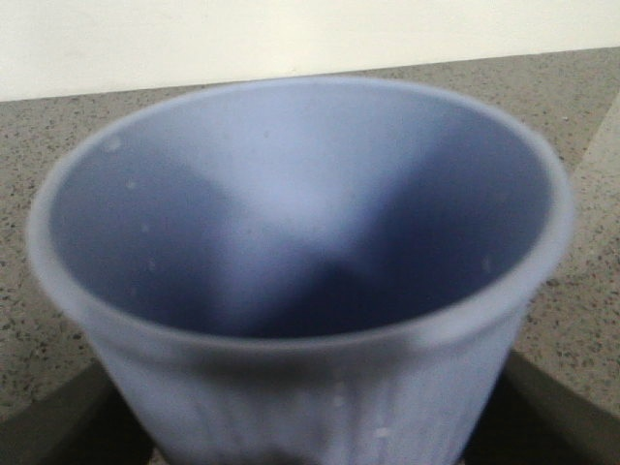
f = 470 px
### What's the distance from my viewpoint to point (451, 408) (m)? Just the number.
0.067

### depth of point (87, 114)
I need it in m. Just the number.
0.277

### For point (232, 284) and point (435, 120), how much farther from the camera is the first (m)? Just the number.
0.021

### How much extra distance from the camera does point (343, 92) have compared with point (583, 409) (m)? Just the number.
0.036

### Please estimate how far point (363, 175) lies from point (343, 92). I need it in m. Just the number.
0.020

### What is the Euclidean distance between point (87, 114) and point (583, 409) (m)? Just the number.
0.282

